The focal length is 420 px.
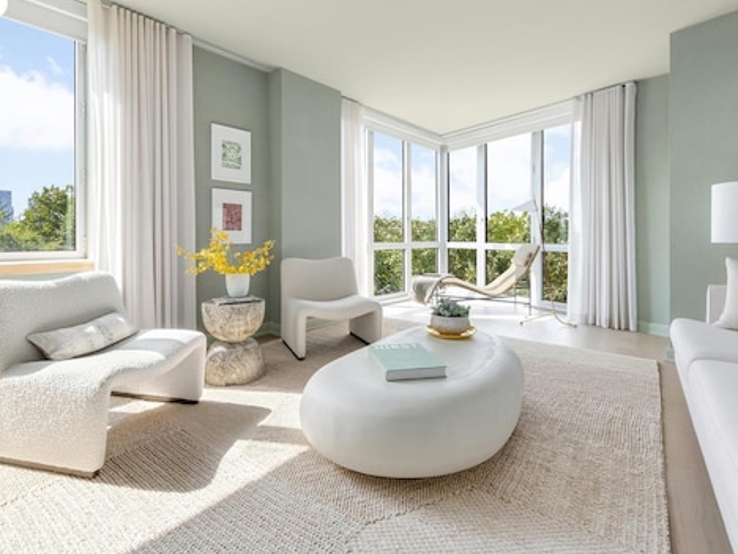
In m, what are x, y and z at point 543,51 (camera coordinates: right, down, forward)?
(1.50, -1.96, 3.69)

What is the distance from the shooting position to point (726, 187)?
283cm

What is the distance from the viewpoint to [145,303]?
299cm

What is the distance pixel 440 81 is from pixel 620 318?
3099 millimetres

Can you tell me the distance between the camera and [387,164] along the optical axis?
5802 mm

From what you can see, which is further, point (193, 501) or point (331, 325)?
point (331, 325)

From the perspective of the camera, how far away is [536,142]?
219 inches

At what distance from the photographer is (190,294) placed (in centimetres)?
333

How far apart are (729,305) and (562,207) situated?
10.2 feet

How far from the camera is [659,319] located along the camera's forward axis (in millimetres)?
4411

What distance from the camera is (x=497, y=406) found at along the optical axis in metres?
1.66

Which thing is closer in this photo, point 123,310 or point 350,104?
point 123,310

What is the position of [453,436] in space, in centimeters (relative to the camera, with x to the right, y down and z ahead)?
(29, 56, 152)

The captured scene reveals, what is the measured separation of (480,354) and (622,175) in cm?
349

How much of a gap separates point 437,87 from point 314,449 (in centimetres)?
400

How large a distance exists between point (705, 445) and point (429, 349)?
42.4 inches

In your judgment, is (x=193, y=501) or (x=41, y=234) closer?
(x=193, y=501)

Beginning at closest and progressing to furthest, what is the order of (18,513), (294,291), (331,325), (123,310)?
(18,513)
(123,310)
(294,291)
(331,325)

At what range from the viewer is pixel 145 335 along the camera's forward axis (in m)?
2.19

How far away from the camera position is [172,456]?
1.77 m

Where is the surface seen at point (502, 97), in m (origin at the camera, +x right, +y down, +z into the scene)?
(1.50, -2.06, 4.82)

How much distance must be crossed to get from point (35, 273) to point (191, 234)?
1.08m

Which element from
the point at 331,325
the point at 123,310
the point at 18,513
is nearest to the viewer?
the point at 18,513
